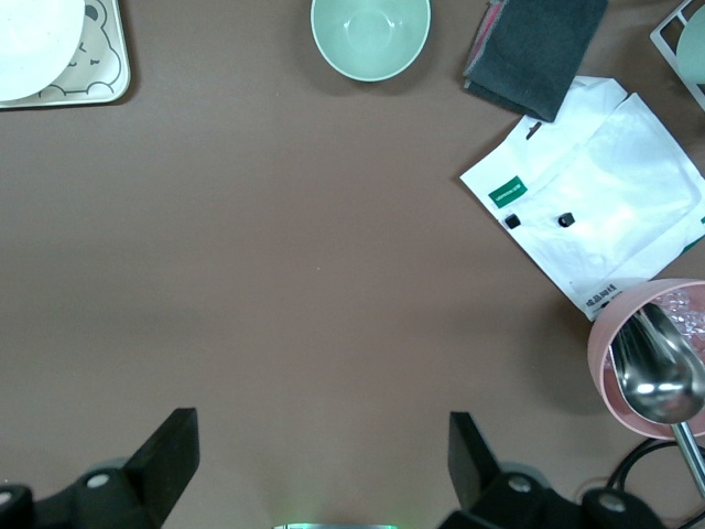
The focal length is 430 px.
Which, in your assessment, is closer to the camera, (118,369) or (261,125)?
(261,125)

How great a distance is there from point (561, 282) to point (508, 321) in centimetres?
8.3

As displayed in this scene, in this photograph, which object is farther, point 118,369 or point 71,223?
point 118,369

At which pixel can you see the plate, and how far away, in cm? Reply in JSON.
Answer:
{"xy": [33, 33], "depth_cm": 47.6}

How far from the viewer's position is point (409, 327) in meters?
0.57

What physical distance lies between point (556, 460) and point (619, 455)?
9.2cm

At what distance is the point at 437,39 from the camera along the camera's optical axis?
0.48 m

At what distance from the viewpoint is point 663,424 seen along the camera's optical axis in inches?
20.41

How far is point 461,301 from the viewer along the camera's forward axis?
1.840 feet

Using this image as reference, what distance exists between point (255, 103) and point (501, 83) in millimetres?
283

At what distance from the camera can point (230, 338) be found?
1.884 feet

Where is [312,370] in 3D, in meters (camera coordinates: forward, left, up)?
(0.587, 0.059, -0.144)

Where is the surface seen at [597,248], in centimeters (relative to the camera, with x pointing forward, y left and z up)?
(53.6, -30.7, 2.2)

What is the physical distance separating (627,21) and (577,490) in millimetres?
638

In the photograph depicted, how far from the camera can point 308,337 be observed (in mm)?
574

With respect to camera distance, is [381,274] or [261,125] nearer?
[261,125]

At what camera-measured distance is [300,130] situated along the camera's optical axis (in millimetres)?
505

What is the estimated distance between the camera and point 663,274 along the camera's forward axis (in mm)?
547
